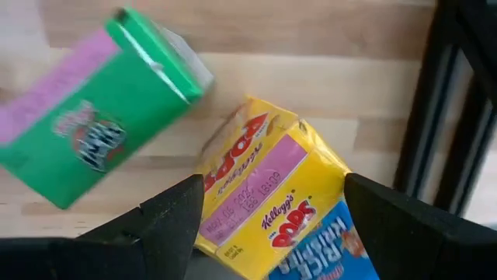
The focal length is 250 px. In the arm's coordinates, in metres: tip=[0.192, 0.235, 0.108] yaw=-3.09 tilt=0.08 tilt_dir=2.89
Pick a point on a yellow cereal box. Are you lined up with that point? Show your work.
Yellow cereal box: at (271, 187)
Where the gripper would land: (276, 184)
Gap right in the image ≈ -0.002 m
Gap up in the image ≈ 0.000 m
Image right, in the arm's axes = (cos(yaw), sin(yaw)) = (cos(-3.09), sin(-3.09)) = (-0.999, -0.052)
Image up, in the arm's axes = (-sin(yaw), cos(yaw)) = (0.052, -0.999)
Move = gap right × image right + gap up × image up = -0.002 × (-0.999, -0.052) + 0.000 × (0.052, -0.999) = (0.002, 0.000) m
Goal = tip + move = (0.192, 0.235) + (0.002, 0.000) = (0.194, 0.235) m
Length of the move = √(0.002² + 0.000²) = 0.002 m
Lined up (within 0.02 m)? 0.002 < 0.02, so yes
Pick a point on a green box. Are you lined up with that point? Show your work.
Green box: at (92, 115)
Where the gripper would land: (276, 184)
Gap right in the image ≈ -0.065 m
Gap up in the image ≈ 0.034 m
Image right, in the arm's axes = (cos(yaw), sin(yaw)) = (cos(-3.09), sin(-3.09)) = (-0.999, -0.052)
Image up, in the arm's axes = (-sin(yaw), cos(yaw)) = (0.052, -0.999)
Move = gap right × image right + gap up × image up = -0.065 × (-0.999, -0.052) + 0.034 × (0.052, -0.999) = (0.067, -0.031) m
Goal = tip + move = (0.192, 0.235) + (0.067, -0.031) = (0.259, 0.204) m
Length of the move = √(0.067² + (-0.031)²) = 0.074 m
Lined up (within 0.02 m)? 0.074 ≥ 0.02, so no
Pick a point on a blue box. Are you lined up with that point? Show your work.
Blue box: at (322, 253)
Where the gripper would land: (276, 184)
Gap right in the image ≈ 0.038 m
Gap up in the image ≈ -0.070 m
Image right, in the arm's axes = (cos(yaw), sin(yaw)) = (cos(-3.09), sin(-3.09)) = (-0.999, -0.052)
Image up, in the arm's axes = (-sin(yaw), cos(yaw)) = (0.052, -0.999)
Move = gap right × image right + gap up × image up = 0.038 × (-0.999, -0.052) + (-0.070) × (0.052, -0.999) = (-0.042, 0.068) m
Goal = tip + move = (0.192, 0.235) + (-0.042, 0.068) = (0.150, 0.303) m
Length of the move = √((-0.042)² + 0.068²) = 0.080 m
Lined up (within 0.02 m)? 0.080 ≥ 0.02, so no
